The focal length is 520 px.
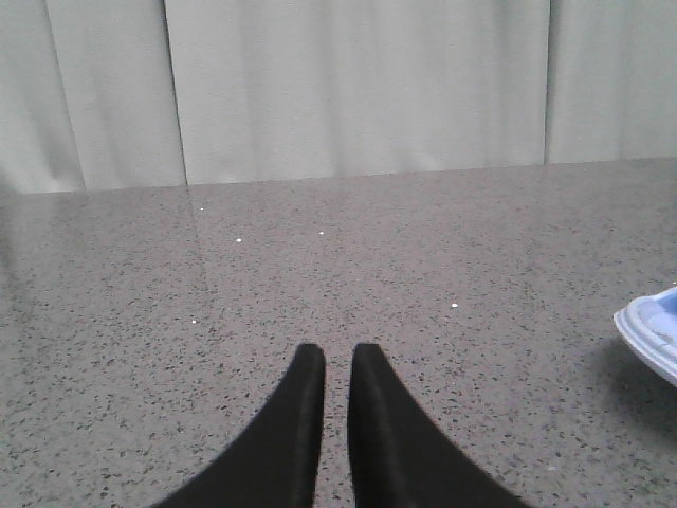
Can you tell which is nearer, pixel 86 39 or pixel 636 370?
pixel 636 370

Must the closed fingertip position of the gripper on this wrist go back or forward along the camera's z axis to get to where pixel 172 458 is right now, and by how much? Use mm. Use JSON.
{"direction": "forward", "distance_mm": 108}

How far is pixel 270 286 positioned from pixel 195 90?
310mm

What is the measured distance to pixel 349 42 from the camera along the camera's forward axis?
1.968 feet

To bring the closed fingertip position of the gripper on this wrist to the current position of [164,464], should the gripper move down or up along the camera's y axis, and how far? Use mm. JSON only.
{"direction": "down", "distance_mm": 65}

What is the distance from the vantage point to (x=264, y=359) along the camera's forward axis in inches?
11.34

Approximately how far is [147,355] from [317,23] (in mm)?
420

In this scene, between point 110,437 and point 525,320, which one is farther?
point 525,320

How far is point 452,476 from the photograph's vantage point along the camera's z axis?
6.8cm

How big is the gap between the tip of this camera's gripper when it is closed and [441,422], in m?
0.140

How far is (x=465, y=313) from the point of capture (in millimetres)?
323

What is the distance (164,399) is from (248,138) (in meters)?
0.397

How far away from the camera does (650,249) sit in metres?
0.399

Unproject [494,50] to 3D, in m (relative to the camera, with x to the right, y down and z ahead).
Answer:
(0.179, -0.210, 0.603)

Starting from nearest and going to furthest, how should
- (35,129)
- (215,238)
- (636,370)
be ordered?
(636,370) < (215,238) < (35,129)

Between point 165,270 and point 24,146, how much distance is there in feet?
1.105

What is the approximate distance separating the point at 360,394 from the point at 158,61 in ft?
1.844

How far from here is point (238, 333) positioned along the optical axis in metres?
0.313

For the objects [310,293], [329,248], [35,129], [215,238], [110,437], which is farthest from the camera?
[35,129]

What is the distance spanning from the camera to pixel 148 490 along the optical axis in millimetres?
210

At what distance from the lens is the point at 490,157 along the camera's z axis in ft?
2.108

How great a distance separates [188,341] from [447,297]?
0.165 metres

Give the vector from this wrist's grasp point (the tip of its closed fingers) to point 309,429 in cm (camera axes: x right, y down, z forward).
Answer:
(-0.4, -0.3, -3.7)

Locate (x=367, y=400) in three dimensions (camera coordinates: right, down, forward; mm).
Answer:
(5, 28, 88)

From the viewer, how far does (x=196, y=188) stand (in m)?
0.605

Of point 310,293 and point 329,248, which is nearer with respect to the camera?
point 310,293

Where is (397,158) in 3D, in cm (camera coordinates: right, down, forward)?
(7.2, -9.2, 64.1)
